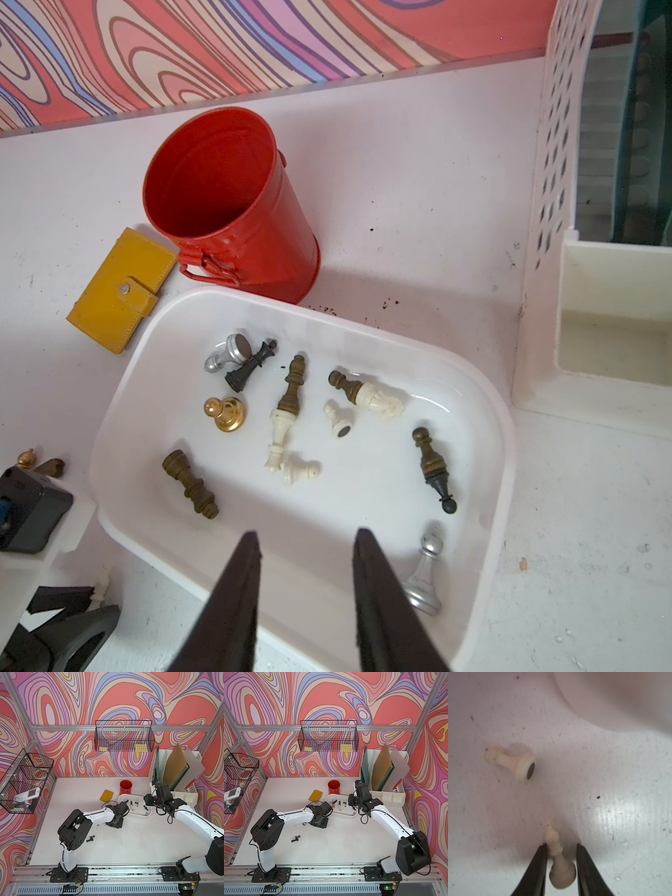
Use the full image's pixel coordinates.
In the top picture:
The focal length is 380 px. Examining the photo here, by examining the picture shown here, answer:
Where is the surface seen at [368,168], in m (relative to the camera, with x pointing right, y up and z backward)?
(0.029, 0.147, -0.355)

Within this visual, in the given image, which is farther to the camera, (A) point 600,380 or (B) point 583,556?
(B) point 583,556

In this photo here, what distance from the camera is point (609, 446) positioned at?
247 millimetres

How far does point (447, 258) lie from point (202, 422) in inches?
9.32

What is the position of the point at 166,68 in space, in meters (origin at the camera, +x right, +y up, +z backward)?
(-0.201, 0.294, -0.427)

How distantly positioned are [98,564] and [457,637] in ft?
0.882

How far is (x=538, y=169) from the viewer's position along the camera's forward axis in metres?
0.309

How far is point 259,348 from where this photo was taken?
30.9cm

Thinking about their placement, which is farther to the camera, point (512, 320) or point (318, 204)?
point (318, 204)

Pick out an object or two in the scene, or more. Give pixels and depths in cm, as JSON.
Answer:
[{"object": "storage box", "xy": [371, 493], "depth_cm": 26.4}]

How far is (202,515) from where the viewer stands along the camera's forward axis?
0.281 metres

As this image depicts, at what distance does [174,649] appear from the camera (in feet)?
0.844

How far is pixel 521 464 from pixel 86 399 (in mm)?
365

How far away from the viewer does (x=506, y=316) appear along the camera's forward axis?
28.5cm

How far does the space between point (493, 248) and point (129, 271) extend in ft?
1.089

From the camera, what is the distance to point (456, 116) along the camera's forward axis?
1.155 feet

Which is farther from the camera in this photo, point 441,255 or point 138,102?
point 138,102

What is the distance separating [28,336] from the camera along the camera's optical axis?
1.239 feet
